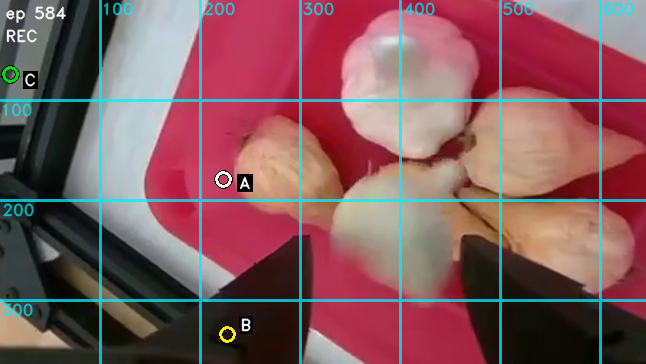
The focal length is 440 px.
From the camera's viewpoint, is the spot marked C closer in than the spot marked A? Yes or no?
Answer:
No
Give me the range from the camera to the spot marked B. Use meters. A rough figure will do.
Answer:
About 0.06 metres.
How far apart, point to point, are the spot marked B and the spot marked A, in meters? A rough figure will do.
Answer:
Approximately 0.15 metres.
